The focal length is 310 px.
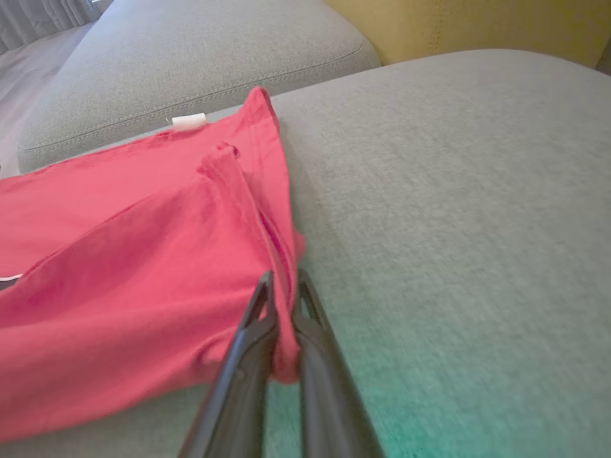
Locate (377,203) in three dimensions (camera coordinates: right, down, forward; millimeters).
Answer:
(39, -14, 178)

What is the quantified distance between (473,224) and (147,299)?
161 mm

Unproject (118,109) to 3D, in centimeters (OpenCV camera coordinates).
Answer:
(-24.9, -16.0, 40.9)

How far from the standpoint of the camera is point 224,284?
0.13 m

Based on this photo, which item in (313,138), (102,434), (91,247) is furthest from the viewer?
(313,138)

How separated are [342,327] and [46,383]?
0.12 m

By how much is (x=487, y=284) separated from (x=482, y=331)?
0.075 feet

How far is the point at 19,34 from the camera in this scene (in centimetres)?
257.2

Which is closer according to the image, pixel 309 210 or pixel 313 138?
pixel 309 210

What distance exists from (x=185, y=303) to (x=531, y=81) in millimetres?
304

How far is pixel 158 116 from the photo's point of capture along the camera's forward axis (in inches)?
16.05

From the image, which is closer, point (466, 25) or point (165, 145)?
point (165, 145)

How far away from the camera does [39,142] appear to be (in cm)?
39.9

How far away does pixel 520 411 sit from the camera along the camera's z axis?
10.7 cm

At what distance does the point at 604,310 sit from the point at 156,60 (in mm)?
540

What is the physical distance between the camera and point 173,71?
1.412ft

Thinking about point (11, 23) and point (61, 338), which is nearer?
point (61, 338)

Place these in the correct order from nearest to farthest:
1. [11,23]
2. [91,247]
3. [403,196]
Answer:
[91,247], [403,196], [11,23]

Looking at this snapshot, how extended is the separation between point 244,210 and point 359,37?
0.42 m

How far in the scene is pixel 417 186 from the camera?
185 mm

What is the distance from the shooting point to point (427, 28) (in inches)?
16.59

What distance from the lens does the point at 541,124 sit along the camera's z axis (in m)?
0.22

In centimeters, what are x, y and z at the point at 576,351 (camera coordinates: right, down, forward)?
(10.1, 4.6, 11.8)
